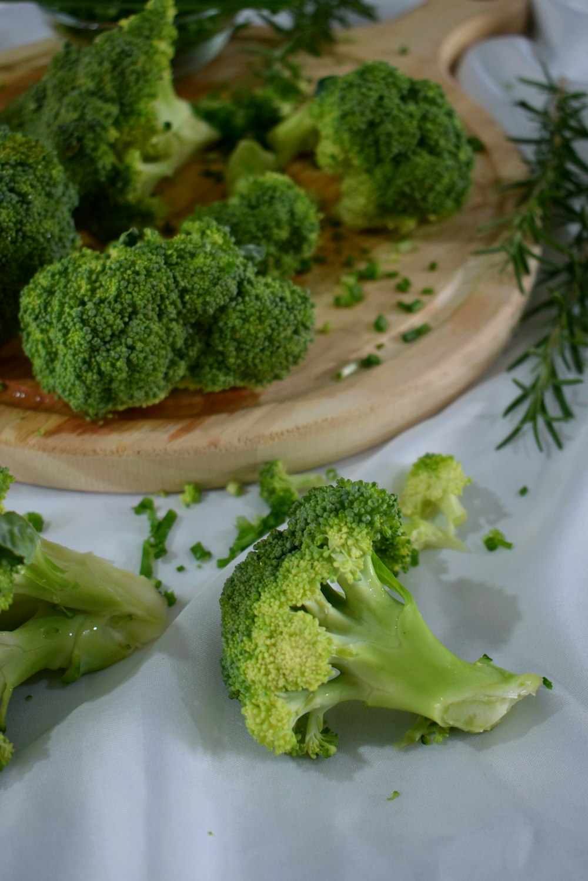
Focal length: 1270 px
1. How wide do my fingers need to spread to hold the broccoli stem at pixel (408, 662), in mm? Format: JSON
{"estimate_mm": 23}
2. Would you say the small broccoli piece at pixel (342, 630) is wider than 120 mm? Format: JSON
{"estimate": false}
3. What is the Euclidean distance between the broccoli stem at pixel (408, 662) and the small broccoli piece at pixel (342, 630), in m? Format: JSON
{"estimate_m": 0.018}
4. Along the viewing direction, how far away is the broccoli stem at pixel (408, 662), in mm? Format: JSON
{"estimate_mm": 315}
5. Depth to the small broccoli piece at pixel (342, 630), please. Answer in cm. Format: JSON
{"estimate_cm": 31.5}
